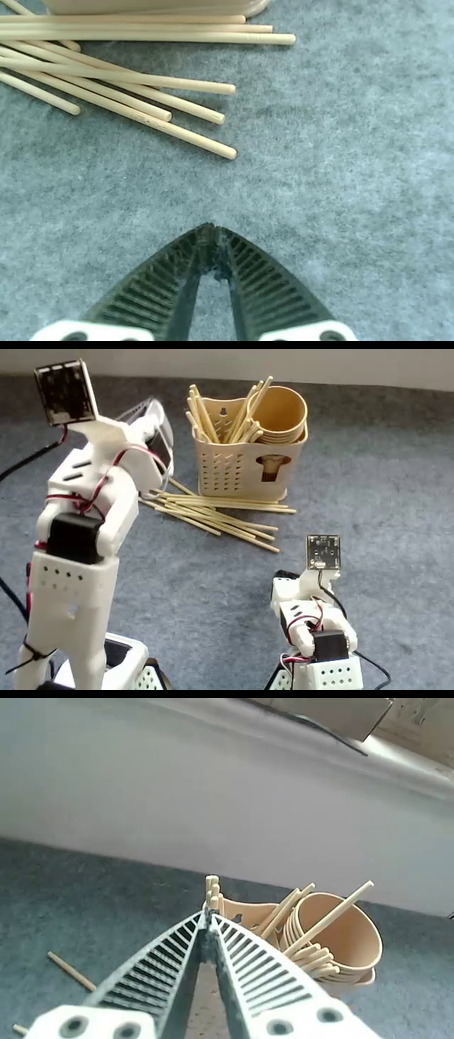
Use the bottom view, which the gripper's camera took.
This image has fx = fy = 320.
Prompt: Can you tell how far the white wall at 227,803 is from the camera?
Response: It's about 433 mm away.

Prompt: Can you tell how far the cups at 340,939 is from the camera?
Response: It's about 295 mm away.

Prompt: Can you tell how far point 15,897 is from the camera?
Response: It's about 389 mm away.

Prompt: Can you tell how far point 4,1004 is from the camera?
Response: It's about 301 mm away.

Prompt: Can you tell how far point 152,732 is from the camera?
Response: It's about 361 mm away.

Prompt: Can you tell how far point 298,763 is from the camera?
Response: It's about 398 mm away.

